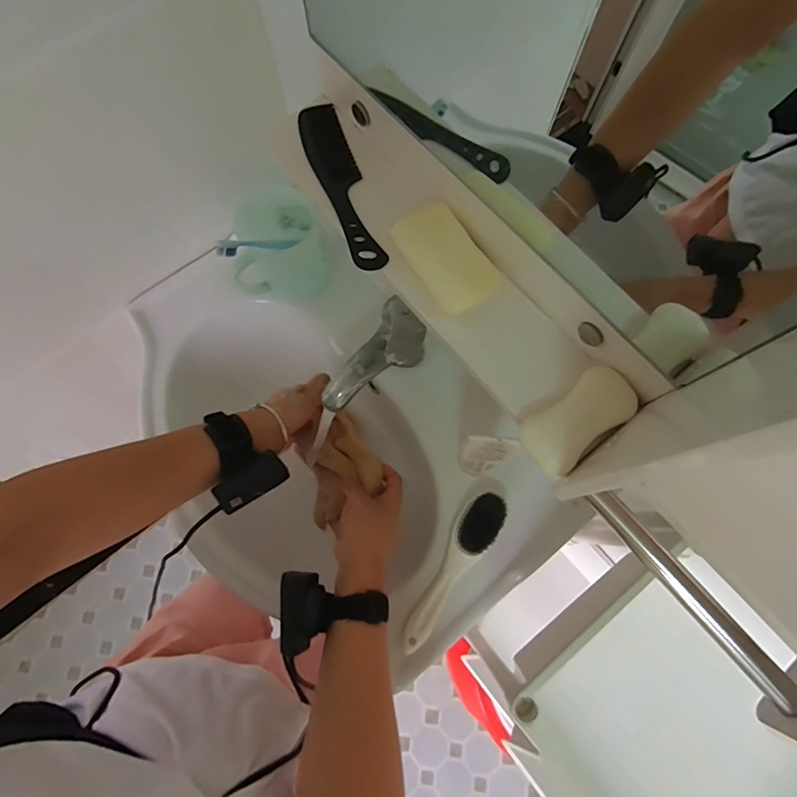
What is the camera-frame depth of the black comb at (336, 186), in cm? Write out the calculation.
Edge pixels: (309, 107), (377, 270)
Real size across the view ≈ 15.7 cm
Size in pixels = √((377 - 309)² + (270 - 107)²) = 177 px
Focal length ≈ 460 px
Depth = focal length · real size / size in pixels = 460 · 15.7 / 177 = 40.8 cm
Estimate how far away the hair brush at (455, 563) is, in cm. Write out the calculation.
Edge pixels: (501, 496), (402, 646)
Real size across the view ≈ 20.1 cm
Size in pixels = √((501 - 402)² + (646 - 496)²) = 180 px
Depth = focal length · real size / size in pixels = 460 · 20.1 / 180 = 51.4 cm
